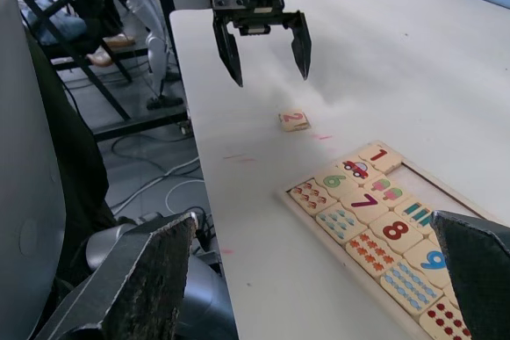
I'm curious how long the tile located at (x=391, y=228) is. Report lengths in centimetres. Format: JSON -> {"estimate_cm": 3.4}
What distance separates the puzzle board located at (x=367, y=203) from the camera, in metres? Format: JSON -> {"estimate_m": 0.291}
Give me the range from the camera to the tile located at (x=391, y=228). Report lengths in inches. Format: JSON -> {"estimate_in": 10.6}
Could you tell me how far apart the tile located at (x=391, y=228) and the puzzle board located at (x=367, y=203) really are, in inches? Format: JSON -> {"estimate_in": 1.2}
